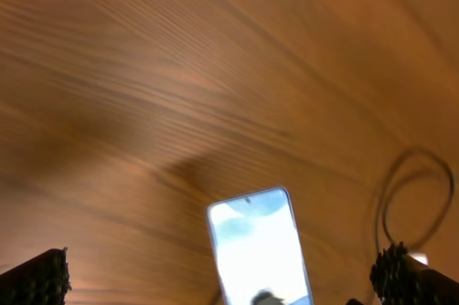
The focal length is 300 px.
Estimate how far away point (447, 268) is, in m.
0.678
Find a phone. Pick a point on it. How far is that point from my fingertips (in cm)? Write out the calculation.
Where the fingertips would meet: pixel (211, 267), depth ≈ 9.5 cm
Phone: pixel (251, 220), depth ≈ 22.9 cm
Ahead = object depth - fingertip depth = 22.9 - 9.5 = 13.4 cm
Right of the fingertips ≈ 2.9 cm
Down from the fingertips ≈ 1.1 cm
Distance = sqrt(ahead^2 + right^2 + down^2) = sqrt(13.4^2 + 2.9^2 + 1.1^2) = 13.8 cm
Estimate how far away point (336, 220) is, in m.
0.486
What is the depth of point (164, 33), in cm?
30.8
